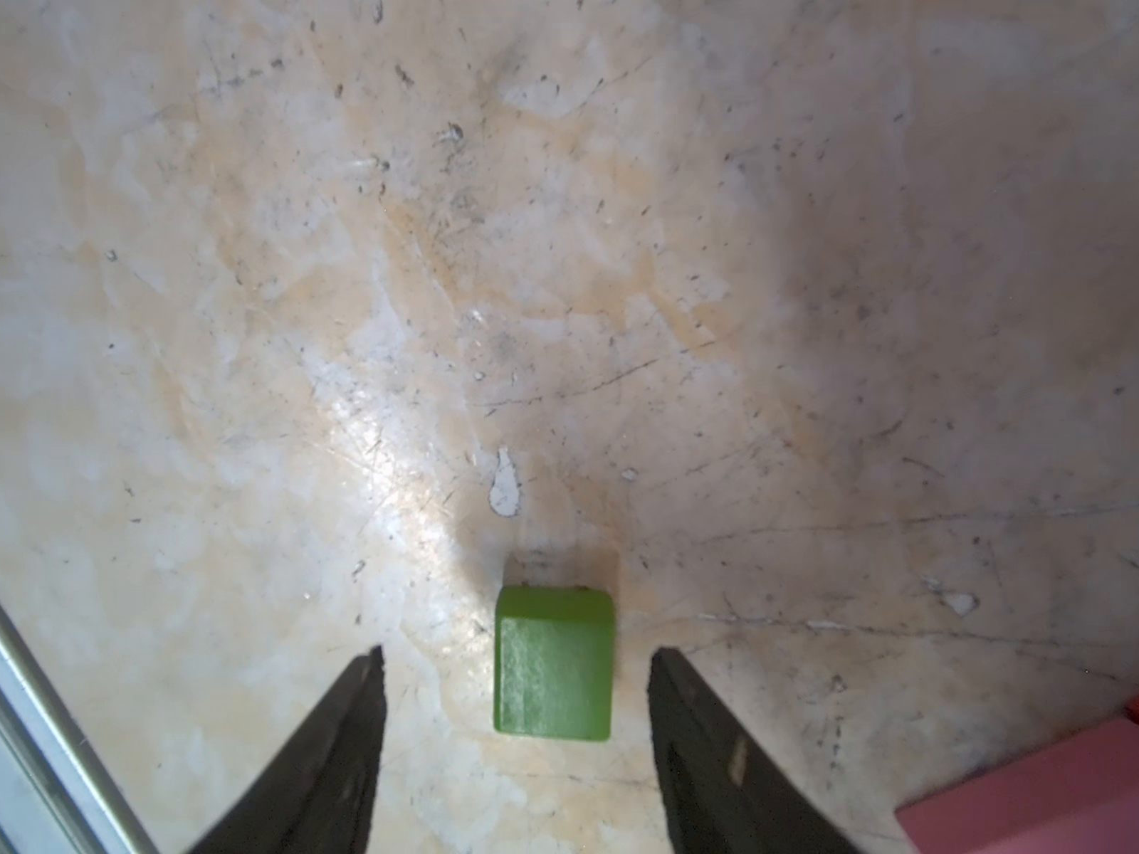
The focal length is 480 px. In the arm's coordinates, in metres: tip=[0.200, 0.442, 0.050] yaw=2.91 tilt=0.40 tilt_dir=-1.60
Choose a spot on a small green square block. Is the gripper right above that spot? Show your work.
Small green square block: pixel (556, 627)
Spot straight below the gripper: (518, 631)
Error right in the picture ≈ 0.010 m
Error up in the picture ≈ 0.002 m
Picture right, in the arm's axes = (cos(yaw), sin(yaw)) = (cos(2.91), sin(2.91)) = (-0.973, 0.230)
Picture up, in the arm's axes = (-sin(yaw), cos(yaw)) = (-0.230, -0.973)
Move = error right · picture right + error up · picture up = 0.010 · (-0.973, 0.230) + 0.002 · (-0.230, -0.973) = (-0.010, 0.000) m
New position = tip + move = (0.200, 0.442) + (-0.010, 0.000) = (0.190, 0.442) m
Distance to move = √((-0.010)² + 0.000²) = 0.010 m
Lined up (within 0.02 m)? 0.010 < 0.02, so yes
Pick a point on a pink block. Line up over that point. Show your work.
Pink block: pixel (1021, 805)
Spot straight below the gripper: (518, 631)
Error right in the picture ≈ 0.124 m
Error up in the picture ≈ -0.039 m
Picture right, in the arm's axes = (cos(yaw), sin(yaw)) = (cos(2.91), sin(2.91)) = (-0.973, 0.230)
Picture up, in the arm's axes = (-sin(yaw), cos(yaw)) = (-0.230, -0.973)
Move = error right · picture right + error up · picture up = 0.124 · (-0.973, 0.230) + (-0.039) · (-0.230, -0.973) = (-0.112, 0.066) m
New position = tip + move = (0.200, 0.442) + (-0.112, 0.066) = (0.088, 0.508) m
Distance to move = √((-0.112)² + 0.066²) = 0.130 m
Lined up to begin with (within 0.02 m)? 0.130 ≥ 0.02, so no
